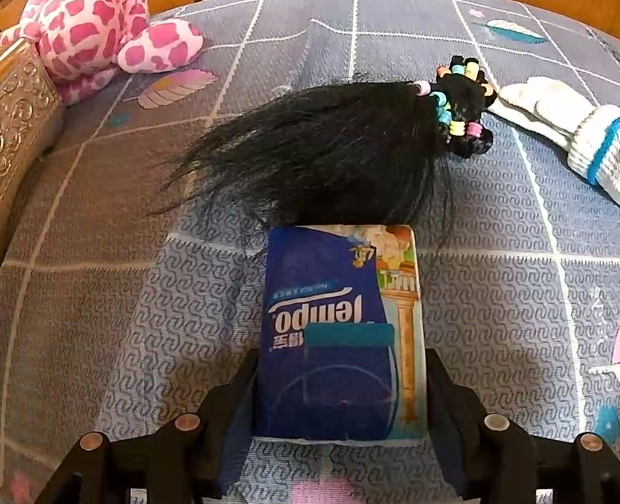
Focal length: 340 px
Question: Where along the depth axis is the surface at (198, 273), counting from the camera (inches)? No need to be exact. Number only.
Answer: 6

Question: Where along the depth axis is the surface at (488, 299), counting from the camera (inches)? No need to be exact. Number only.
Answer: 5

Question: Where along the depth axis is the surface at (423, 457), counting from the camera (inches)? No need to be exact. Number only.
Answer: 4

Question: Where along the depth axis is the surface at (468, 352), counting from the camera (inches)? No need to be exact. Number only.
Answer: 5

